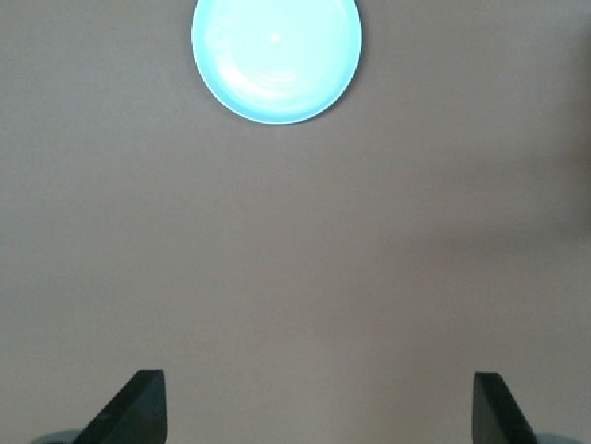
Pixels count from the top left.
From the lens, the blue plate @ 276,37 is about 57.5 cm away.
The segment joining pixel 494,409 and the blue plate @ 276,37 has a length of 51.9 cm.
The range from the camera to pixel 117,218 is 64.6 cm.
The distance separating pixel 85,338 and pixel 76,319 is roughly 2.6 cm.
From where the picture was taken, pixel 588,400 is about 61.7 cm away.
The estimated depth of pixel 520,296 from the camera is 60.3 cm.
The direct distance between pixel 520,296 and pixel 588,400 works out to 16.4 cm.
